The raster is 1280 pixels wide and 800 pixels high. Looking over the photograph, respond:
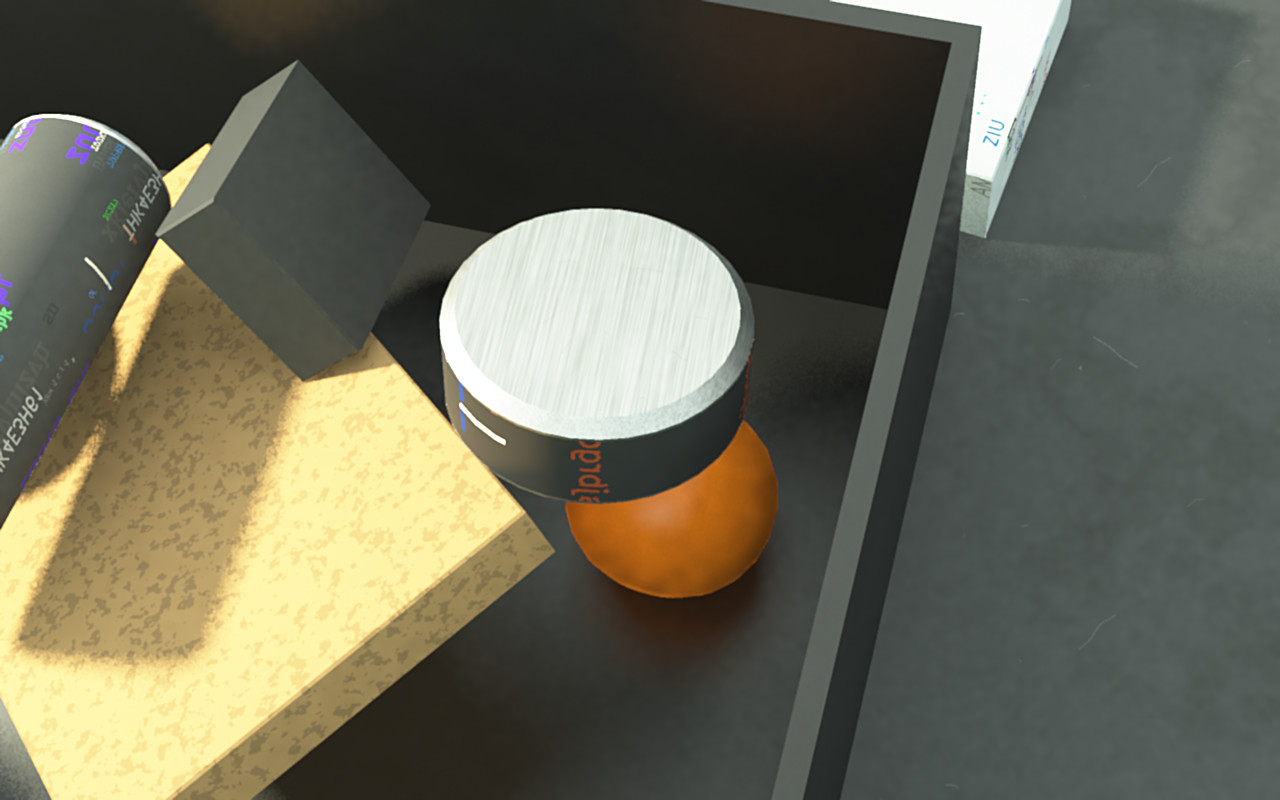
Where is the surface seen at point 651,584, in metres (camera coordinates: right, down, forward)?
(0.004, 0.058, 0.670)

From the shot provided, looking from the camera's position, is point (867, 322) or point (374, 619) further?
point (867, 322)

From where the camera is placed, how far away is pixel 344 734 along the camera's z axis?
0.694 metres

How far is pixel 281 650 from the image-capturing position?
0.563 m

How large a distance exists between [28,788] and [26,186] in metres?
0.210

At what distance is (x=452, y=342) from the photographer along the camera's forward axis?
56.6 centimetres

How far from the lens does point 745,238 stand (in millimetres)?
724

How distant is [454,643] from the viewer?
2.312ft

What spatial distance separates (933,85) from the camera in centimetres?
61.2

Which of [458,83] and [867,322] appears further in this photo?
[867,322]

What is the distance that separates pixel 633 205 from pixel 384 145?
0.088 m

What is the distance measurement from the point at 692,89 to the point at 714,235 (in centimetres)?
8.9

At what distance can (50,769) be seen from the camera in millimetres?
569

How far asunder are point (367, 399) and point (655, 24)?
0.138 m

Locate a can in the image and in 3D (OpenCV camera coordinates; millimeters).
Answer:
[596, 355], at (-11, -12, 561)

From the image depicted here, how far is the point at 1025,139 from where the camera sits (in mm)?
772

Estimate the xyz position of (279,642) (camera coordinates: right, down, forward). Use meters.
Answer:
(-0.096, 0.064, 0.565)

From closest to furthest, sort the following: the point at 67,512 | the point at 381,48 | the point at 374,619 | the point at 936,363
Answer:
the point at 374,619 → the point at 67,512 → the point at 381,48 → the point at 936,363
